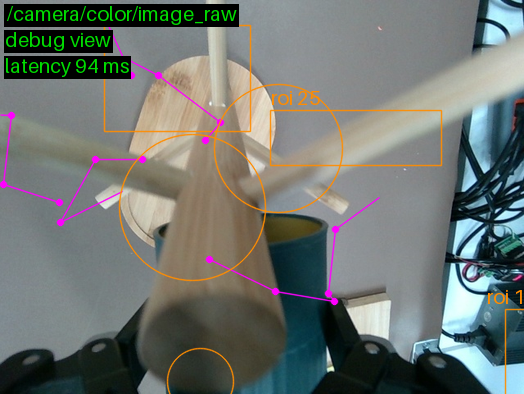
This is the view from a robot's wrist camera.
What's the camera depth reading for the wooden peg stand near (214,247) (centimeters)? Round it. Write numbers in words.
five centimetres
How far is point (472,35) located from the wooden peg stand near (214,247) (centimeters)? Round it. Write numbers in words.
thirty-eight centimetres
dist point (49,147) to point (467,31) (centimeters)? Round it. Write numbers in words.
thirty-eight centimetres
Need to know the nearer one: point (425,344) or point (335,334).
point (335,334)
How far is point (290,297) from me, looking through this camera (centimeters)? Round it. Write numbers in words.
eleven centimetres
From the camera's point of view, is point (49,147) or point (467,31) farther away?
point (467,31)
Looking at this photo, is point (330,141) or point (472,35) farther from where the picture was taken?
point (472,35)
